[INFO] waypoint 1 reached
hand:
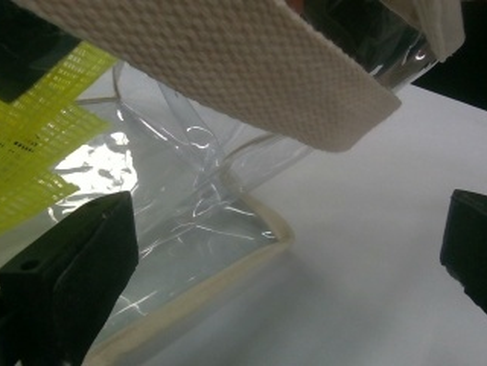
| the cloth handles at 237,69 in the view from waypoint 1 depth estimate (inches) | 2.6 |
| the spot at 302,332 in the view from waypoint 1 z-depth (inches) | 6.2 |
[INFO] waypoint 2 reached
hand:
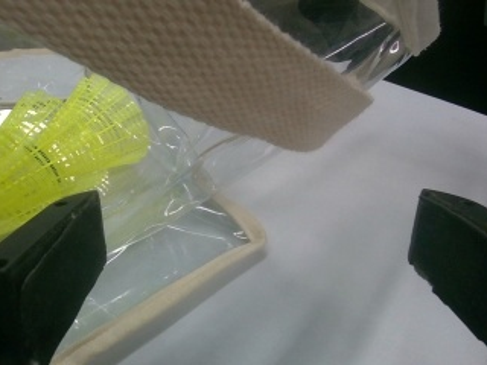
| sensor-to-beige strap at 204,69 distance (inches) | 2.5 |
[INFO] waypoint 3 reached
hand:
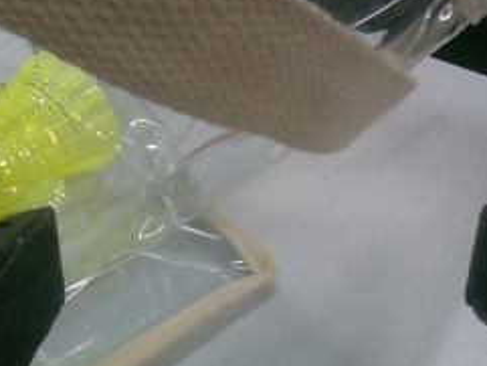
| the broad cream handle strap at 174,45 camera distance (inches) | 2.4 |
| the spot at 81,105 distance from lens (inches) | 8.4 |
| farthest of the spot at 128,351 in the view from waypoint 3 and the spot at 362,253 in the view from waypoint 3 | spot at 362,253 in the view from waypoint 3 |
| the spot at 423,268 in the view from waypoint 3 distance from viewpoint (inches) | 9.1 |
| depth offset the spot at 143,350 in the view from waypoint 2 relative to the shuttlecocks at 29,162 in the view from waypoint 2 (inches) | -1.1 |
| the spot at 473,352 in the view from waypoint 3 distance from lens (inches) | 7.6 |
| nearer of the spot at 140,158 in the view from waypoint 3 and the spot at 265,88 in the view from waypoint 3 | spot at 265,88 in the view from waypoint 3 |
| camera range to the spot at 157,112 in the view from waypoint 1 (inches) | 12.5 |
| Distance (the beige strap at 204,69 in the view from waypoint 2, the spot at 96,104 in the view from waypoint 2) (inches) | 6.5 |
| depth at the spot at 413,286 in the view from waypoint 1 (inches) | 7.6 |
